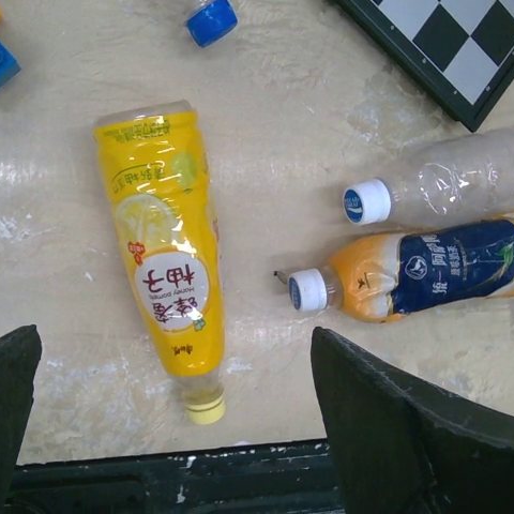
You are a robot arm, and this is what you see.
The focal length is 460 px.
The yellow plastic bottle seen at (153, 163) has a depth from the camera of 26 cm.
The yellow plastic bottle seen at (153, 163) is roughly 6 cm across.
